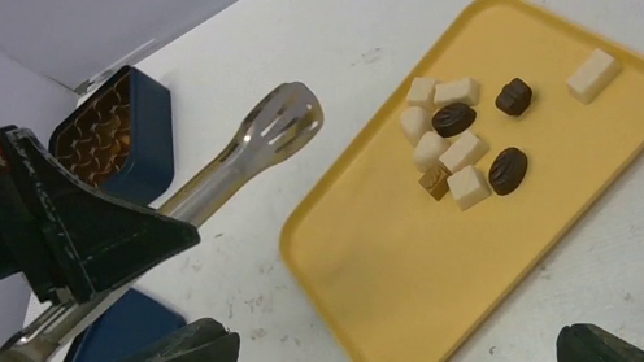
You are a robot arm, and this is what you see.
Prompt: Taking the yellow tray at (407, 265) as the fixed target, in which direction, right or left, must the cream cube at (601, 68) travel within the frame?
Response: left

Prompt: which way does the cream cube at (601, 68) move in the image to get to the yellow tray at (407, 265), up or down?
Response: down

